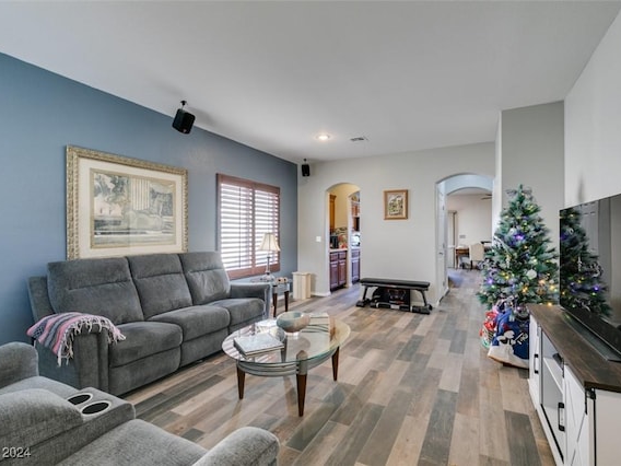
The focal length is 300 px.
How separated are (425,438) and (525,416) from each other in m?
0.83

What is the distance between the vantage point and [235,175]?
4.91 metres

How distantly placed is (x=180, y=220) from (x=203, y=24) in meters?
2.47

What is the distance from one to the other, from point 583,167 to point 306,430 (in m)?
3.24

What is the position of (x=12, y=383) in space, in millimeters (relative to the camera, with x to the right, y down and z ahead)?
(-1595, 806, 1683)

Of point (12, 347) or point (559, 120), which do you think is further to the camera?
point (559, 120)

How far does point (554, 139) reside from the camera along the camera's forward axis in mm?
3336

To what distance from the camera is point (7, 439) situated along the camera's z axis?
95 centimetres

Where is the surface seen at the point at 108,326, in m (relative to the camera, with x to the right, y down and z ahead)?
(-1.56, 0.72, 2.41)

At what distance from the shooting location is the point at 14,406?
1003 mm

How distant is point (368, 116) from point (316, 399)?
10.5ft

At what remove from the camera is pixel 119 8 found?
2008mm

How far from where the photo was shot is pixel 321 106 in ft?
11.6

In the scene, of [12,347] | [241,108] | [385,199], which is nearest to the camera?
[12,347]

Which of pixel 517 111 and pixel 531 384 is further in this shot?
pixel 517 111

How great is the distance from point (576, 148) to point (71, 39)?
447 cm

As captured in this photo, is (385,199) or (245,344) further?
(385,199)

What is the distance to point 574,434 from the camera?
1.36 m

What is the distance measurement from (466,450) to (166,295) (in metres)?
3.03

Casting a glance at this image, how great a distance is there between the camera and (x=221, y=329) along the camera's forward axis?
3330 mm

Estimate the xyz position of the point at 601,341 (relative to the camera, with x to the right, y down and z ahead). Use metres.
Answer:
(1.59, 0.59, 1.61)

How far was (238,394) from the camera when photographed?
2497 millimetres

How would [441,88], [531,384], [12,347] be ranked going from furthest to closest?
1. [441,88]
2. [531,384]
3. [12,347]
